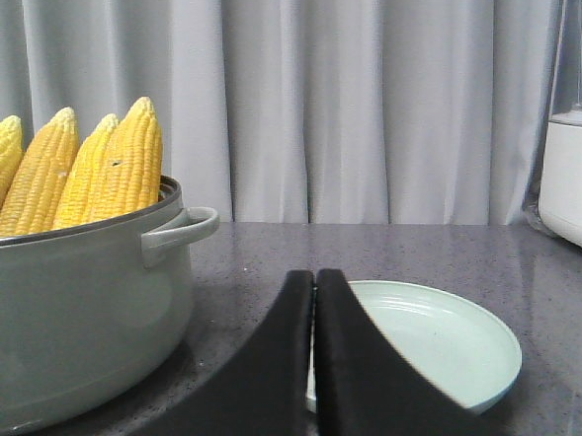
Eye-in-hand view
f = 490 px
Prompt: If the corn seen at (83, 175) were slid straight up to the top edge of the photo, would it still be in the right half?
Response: No

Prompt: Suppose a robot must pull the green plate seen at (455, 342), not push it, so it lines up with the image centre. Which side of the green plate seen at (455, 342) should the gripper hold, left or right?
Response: Left

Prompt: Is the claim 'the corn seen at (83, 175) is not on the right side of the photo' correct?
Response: Yes

